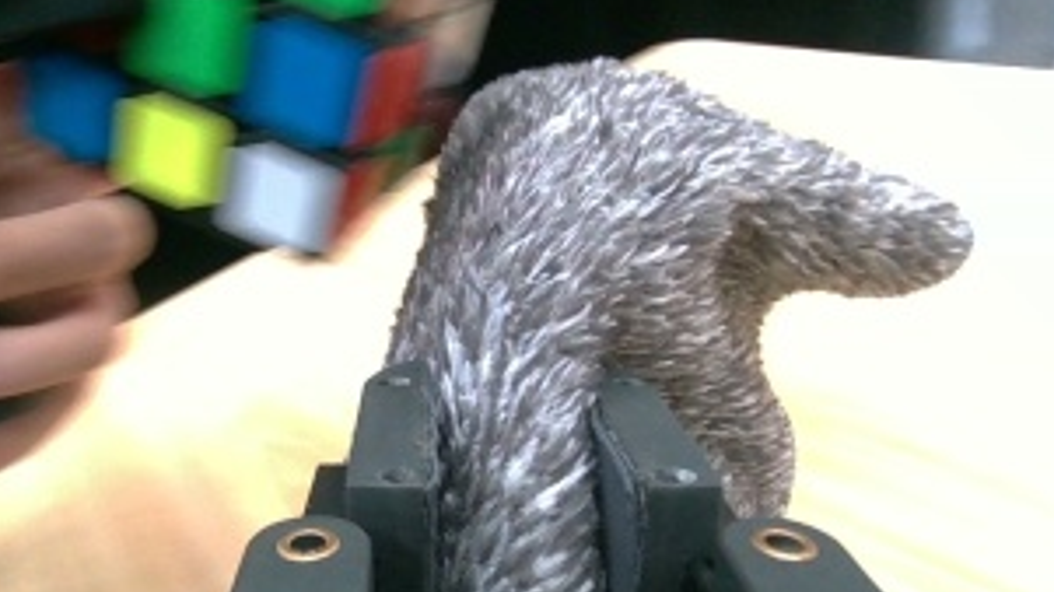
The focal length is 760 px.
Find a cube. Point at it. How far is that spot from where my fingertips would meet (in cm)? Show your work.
Where the fingertips would meet: at (499, 422), depth ≈ 11.2 cm
Cube: at (257, 78), depth ≈ 10.7 cm
Ahead = object depth - fingertip depth = 10.7 - 11.2 = -0.5 cm
Right of the fingertips ≈ -3.4 cm
Down from the fingertips ≈ -4.9 cm
Distance = √(ahead² + right² + down²) = √((-0.5)² + (-3.4)² + (-4.9)²) = 6.0 cm
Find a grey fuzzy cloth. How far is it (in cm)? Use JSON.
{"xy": [593, 362], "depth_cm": 9.3}
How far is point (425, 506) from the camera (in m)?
0.074
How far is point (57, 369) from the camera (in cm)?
18.4
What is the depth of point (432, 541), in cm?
7.6
